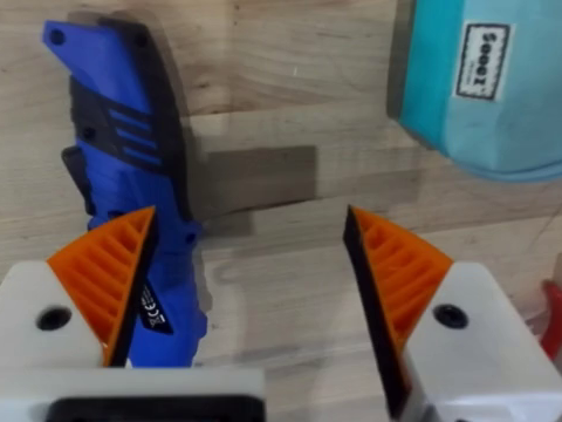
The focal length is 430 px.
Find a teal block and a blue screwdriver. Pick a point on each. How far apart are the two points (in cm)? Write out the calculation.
Teal block: at (508, 81), depth ≈ 17.9 cm
Blue screwdriver: at (128, 140), depth ≈ 18.7 cm
Gap in the image plane ≈ 16.3 cm
Depth gap = 18.7 - 17.9 = 0.8 cm
Straight-line distance = √(gap in the image plane² + depth gap²) = √(16.3² + 0.8²) = 16.3 cm
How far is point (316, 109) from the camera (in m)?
0.235
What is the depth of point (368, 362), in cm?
33.0
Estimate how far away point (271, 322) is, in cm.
29.7
